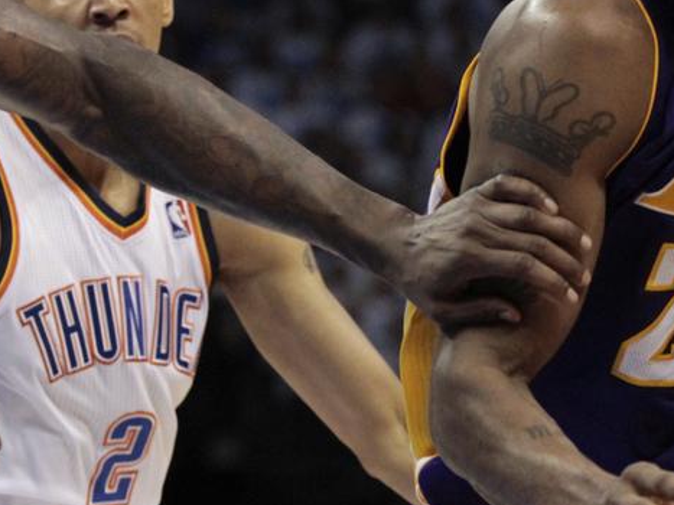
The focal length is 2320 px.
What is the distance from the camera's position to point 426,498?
4.54m

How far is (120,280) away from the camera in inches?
189

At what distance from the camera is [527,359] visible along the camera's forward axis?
4.06 metres

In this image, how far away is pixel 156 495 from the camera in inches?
194

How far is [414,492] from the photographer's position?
4857mm

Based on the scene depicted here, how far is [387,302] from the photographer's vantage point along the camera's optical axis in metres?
15.0

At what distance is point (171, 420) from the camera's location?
4.87 m

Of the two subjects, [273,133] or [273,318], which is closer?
[273,133]

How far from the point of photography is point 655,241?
4181 mm

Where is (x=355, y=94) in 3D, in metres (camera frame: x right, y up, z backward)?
(0.14, 1.17, -17.23)

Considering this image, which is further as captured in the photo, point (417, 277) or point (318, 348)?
point (318, 348)

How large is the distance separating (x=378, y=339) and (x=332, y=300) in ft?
30.9

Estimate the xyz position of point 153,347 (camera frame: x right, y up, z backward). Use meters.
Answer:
(-0.38, -0.20, -4.82)

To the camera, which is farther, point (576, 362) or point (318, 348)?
point (318, 348)

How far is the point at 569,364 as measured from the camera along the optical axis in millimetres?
4275

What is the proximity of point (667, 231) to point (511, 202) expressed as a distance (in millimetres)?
356

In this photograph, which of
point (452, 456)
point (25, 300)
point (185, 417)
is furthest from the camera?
point (185, 417)

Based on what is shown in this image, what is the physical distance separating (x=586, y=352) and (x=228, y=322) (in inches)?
397

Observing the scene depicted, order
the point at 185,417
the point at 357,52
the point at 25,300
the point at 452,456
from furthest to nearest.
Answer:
the point at 357,52, the point at 185,417, the point at 25,300, the point at 452,456

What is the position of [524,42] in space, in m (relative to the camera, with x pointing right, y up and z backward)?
(0.33, 0.37, -4.11)

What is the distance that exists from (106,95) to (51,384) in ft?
2.36

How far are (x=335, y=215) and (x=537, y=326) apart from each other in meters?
0.41

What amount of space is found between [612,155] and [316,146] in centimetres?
1201
